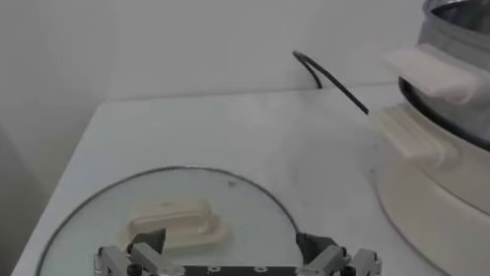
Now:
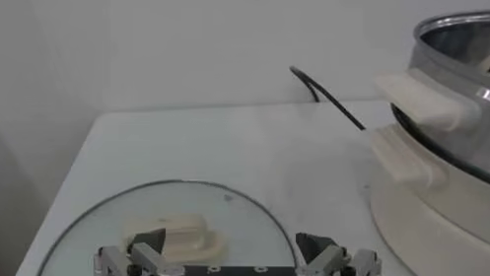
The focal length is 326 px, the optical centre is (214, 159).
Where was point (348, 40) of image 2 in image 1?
[352, 24]
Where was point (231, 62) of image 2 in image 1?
[232, 48]
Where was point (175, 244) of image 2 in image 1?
[178, 229]
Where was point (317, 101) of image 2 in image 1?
[321, 87]
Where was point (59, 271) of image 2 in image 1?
[61, 258]
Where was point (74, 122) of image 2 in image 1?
[74, 112]
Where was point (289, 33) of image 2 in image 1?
[291, 16]
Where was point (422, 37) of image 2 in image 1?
[433, 12]
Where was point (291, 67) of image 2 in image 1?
[293, 51]
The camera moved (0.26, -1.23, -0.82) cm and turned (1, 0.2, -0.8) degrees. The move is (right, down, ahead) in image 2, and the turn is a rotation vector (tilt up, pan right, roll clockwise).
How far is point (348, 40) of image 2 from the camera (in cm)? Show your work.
Same point in image 1: (352, 24)
Lens distortion: small
Without the rotation = (352, 24) rotated by (-1, -0.2, 0.8) degrees = (352, 33)
Disparity in y = 33 - 40 = -7 px, too small to triangulate
Estimated depth ≈ 60.8 cm
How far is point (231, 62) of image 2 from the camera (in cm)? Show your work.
Same point in image 1: (232, 48)
Lens distortion: small
Without the rotation = (232, 48) rotated by (-1, -0.2, 0.8) degrees = (232, 55)
Disparity in y = 55 - 62 = -7 px, too small to triangulate
Estimated depth ≈ 61.7 cm
